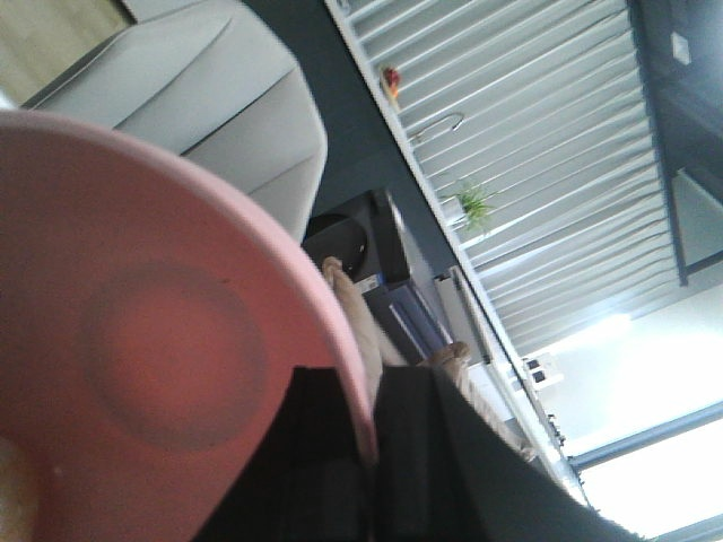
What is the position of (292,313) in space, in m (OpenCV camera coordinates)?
(-0.017, 0.015, 0.145)

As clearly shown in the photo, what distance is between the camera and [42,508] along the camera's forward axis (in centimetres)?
17.3

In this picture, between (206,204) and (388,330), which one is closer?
(206,204)

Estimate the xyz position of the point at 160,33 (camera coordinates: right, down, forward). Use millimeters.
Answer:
(-311, -354, 885)

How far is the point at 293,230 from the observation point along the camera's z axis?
1.09 m

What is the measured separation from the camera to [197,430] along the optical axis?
17.3 cm

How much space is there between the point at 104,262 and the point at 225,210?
6.7 centimetres

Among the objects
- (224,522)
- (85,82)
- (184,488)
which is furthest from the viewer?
(85,82)

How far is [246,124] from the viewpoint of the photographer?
1084 mm

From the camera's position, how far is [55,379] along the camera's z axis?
0.17 m

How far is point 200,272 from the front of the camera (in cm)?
15.7

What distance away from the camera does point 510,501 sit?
7.5 cm

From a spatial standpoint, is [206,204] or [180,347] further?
[180,347]

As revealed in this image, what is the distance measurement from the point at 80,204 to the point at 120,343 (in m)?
0.05

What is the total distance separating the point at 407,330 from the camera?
190.6 cm

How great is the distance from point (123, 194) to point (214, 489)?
0.299 feet

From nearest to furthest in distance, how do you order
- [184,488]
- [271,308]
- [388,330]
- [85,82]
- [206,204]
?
[206,204] → [271,308] → [184,488] → [85,82] → [388,330]

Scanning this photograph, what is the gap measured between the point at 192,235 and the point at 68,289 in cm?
4.8

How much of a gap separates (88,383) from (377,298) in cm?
168.0

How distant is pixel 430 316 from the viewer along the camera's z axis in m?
1.90

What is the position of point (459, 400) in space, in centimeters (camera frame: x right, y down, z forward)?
(1.8, 2.6, 10.1)

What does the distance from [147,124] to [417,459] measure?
3.359ft

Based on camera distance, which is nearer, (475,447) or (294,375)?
(475,447)
